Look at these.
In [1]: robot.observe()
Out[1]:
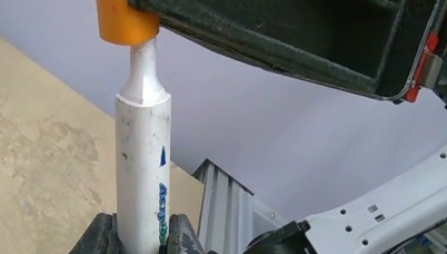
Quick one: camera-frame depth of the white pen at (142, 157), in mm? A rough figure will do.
106mm
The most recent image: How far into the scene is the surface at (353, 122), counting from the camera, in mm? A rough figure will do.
738mm
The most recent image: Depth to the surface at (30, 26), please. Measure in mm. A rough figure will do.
673mm
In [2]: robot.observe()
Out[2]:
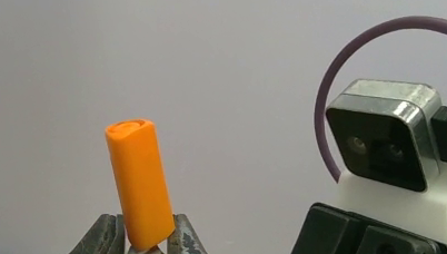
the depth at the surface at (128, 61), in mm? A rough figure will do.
696mm
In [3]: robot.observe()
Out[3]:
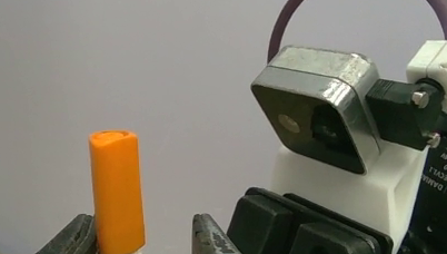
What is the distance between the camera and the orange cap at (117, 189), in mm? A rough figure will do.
117mm
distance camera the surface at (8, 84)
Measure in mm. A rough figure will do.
693mm
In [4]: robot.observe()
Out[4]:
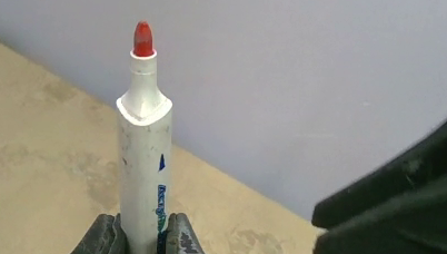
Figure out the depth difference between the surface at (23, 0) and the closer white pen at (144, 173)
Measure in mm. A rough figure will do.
603mm
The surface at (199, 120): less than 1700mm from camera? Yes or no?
Yes
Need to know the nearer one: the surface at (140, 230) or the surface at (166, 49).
The surface at (140, 230)
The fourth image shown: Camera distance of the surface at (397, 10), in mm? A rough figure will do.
596mm
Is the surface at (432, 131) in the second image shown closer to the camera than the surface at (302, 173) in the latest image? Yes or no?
Yes
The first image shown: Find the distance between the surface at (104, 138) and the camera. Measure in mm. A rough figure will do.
640mm
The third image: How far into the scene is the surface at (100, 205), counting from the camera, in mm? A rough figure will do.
118mm
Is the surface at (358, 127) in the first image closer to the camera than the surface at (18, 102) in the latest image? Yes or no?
No
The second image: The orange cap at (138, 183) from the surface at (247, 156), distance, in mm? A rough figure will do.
599mm
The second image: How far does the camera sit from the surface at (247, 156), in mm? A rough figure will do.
709mm
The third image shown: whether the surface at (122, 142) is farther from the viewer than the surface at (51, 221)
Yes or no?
No
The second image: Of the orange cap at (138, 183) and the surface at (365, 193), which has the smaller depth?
The orange cap at (138, 183)
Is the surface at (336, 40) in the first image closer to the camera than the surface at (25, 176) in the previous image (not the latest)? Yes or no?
Yes
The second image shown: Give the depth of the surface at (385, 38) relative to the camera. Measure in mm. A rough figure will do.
694mm
